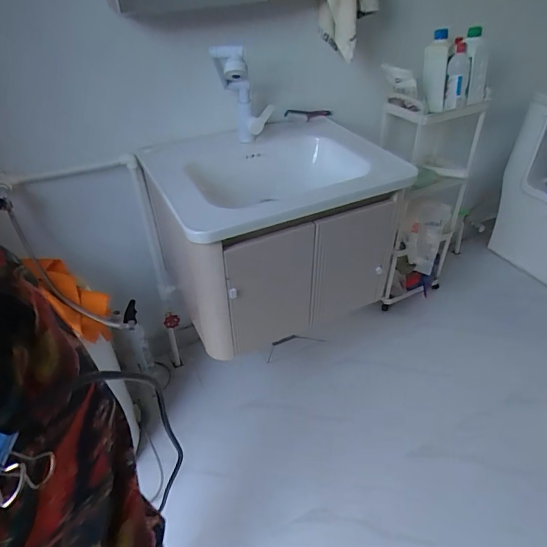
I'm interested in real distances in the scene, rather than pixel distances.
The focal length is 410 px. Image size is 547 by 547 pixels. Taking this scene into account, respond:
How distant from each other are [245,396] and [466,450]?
724 millimetres

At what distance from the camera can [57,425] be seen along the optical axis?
0.650 feet

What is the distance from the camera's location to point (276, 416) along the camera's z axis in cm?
138.3

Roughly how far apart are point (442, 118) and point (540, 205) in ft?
2.151

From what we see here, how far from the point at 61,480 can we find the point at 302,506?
1109 mm

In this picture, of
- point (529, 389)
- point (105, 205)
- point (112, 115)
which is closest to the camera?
point (112, 115)

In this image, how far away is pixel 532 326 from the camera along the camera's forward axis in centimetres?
161.2

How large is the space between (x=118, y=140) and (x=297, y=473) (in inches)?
42.61

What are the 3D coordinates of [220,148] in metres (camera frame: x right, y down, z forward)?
(-0.154, -0.364, 1.202)

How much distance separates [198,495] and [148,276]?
2.239ft

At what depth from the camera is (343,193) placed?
3.035 feet

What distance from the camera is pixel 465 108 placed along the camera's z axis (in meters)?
1.223

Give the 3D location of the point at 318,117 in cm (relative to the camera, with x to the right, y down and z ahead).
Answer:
(14.2, -48.5, 128.1)

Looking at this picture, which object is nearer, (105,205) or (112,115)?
(112,115)

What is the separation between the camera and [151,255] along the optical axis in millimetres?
1322

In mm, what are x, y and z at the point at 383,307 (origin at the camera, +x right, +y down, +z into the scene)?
(450, 137, 1680)

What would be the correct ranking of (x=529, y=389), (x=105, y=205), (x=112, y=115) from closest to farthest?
1. (x=112, y=115)
2. (x=105, y=205)
3. (x=529, y=389)

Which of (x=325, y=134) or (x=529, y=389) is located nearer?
(x=325, y=134)

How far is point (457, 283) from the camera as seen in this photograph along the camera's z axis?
179.1 cm

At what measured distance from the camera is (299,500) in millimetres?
1166

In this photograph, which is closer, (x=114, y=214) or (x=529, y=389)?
(x=114, y=214)

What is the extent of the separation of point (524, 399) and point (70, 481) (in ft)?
5.126

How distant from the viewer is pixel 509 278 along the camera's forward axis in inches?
68.74
